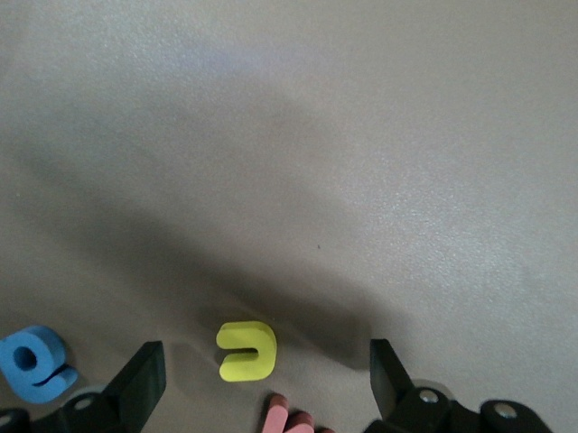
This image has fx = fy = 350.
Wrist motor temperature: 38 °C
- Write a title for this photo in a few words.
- Colorful foam characters near a gripper
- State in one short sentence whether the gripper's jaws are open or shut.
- The gripper's jaws are open.
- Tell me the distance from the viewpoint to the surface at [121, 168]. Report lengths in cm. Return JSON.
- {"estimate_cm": 14.6}
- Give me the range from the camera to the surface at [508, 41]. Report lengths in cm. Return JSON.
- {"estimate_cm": 13.6}
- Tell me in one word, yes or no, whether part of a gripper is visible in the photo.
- Yes
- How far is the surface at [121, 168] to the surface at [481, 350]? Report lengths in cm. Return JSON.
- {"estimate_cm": 17.3}
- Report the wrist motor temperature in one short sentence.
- The wrist motor temperature is 38 °C.
